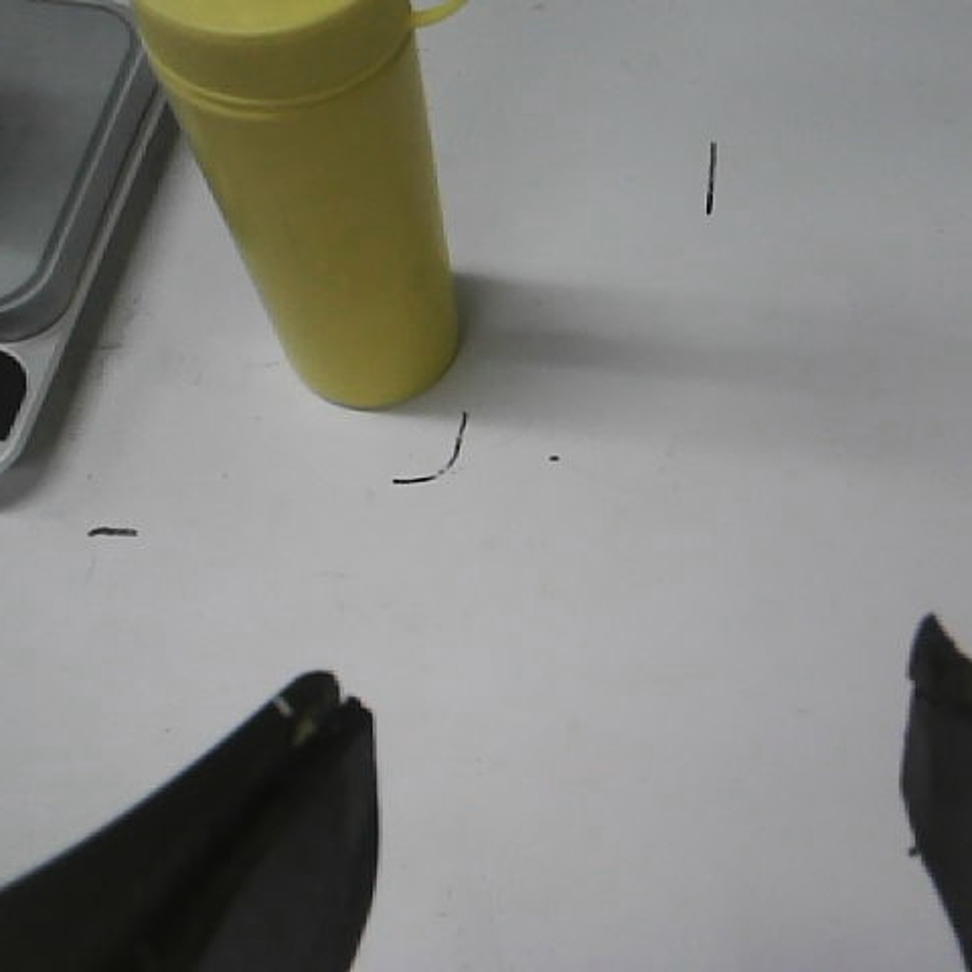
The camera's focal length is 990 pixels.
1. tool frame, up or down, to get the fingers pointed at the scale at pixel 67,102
up
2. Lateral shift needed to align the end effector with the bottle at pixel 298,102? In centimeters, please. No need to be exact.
left 8 centimeters
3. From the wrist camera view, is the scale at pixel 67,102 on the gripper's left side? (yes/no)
yes
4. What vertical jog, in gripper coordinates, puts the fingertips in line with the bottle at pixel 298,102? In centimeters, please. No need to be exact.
up 7 centimeters
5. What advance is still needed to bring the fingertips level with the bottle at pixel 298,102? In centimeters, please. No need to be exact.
approximately 15 centimeters
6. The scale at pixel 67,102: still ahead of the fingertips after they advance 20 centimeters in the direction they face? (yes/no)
yes
